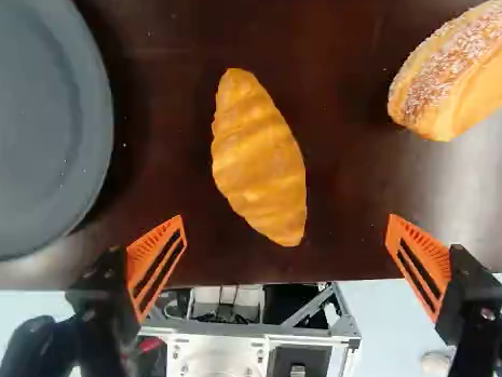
**Question:** Suppose the frame were flipped horizontally; would the sugar-dusted bun then be leftward of the croissant?
**Answer:** yes

**Question:** Sweeping your eyes left to right across the picture, which one do you see second, the sugar-dusted bun or the croissant?
**Answer:** the sugar-dusted bun

**Question:** Hit the dark round plate at (11, 94) from its left side, as seen in the image: would it move toward the picture's middle?
**Answer:** yes

**Question:** Which is nearer to bumping into the top border of the picture: the sugar-dusted bun or the croissant?
**Answer:** the sugar-dusted bun

